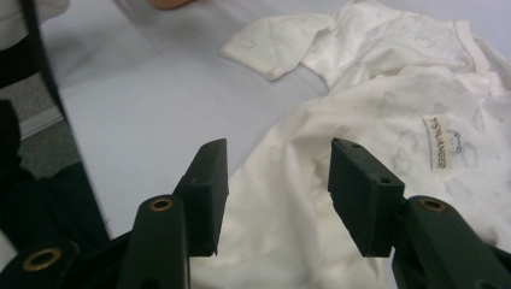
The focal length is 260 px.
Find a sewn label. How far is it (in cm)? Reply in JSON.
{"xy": [444, 143], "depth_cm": 20.1}
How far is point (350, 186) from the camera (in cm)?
8.5
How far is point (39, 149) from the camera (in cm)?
105.3
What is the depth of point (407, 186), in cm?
18.6
